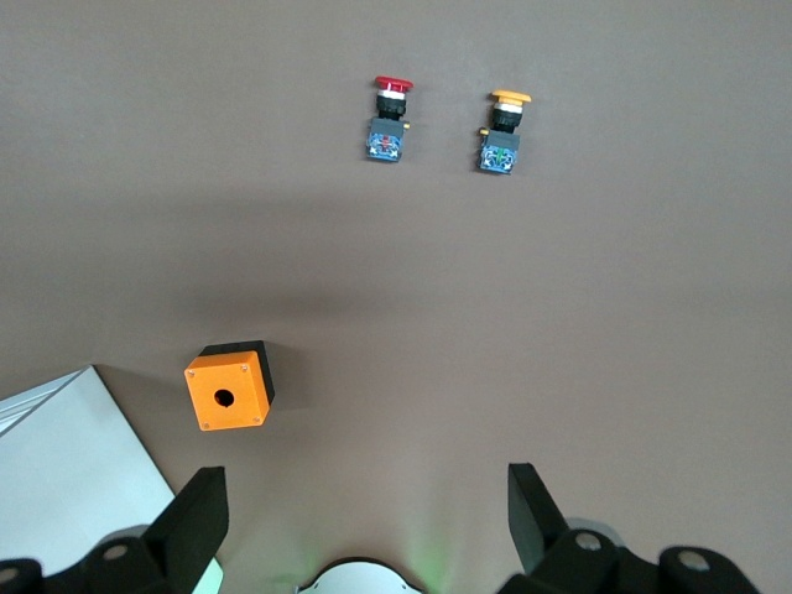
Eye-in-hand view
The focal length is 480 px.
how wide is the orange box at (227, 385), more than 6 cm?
yes
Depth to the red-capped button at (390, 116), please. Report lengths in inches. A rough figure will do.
About 19 in from the camera.
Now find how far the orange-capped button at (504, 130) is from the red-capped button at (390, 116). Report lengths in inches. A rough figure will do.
That's roughly 5 in.
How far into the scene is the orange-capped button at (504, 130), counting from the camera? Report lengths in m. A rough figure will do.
0.48 m.
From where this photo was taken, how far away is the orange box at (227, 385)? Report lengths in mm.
Roughly 516 mm.
